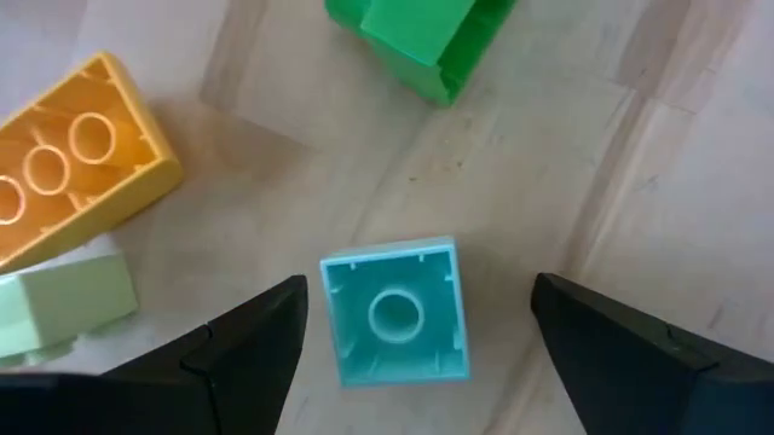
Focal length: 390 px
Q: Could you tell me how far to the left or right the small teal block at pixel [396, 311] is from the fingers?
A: left by 0.9 centimetres
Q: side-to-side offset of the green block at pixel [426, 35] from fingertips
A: left by 0.3 centimetres
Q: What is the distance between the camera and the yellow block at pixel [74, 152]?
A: 9.9 centimetres
